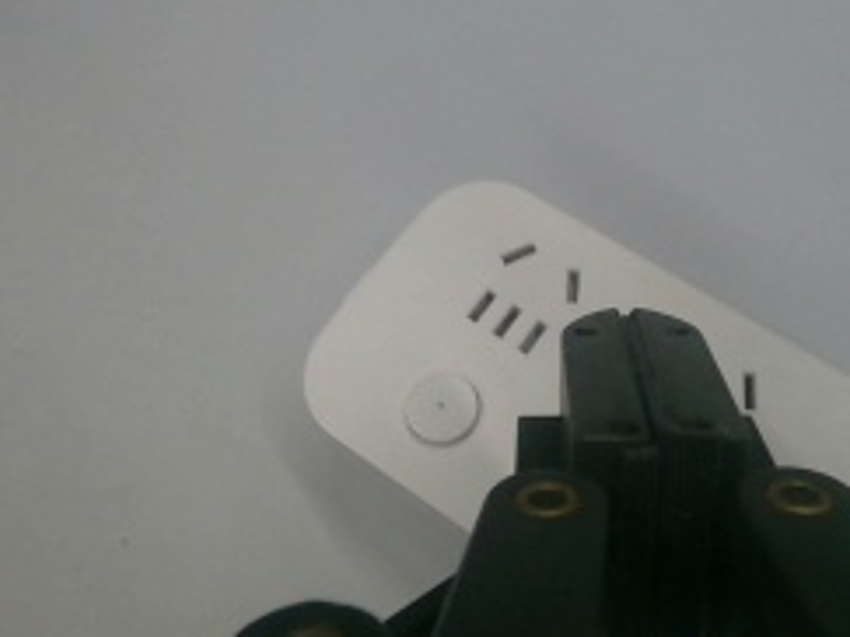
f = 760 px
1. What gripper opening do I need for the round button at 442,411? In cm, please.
1.5 cm
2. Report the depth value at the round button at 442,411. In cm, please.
14.9 cm
